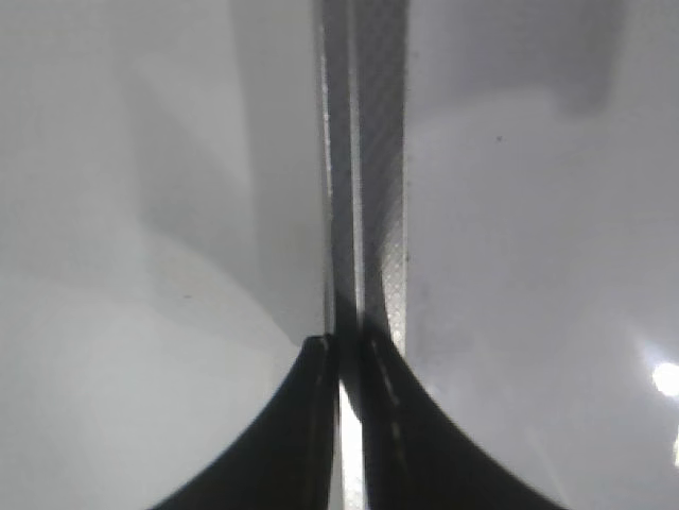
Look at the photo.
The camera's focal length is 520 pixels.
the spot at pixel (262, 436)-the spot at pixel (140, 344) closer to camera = The spot at pixel (262, 436)
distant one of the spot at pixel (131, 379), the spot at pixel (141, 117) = The spot at pixel (131, 379)
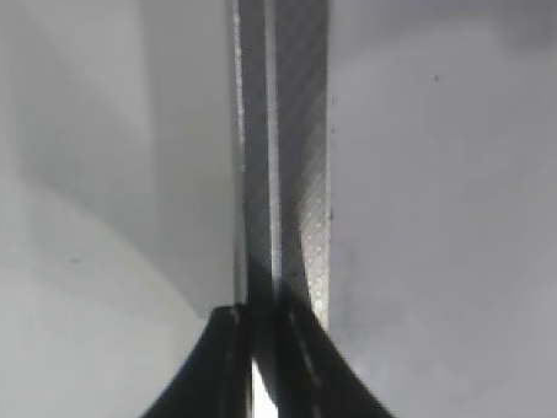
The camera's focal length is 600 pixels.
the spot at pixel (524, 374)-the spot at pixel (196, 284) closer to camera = The spot at pixel (196, 284)
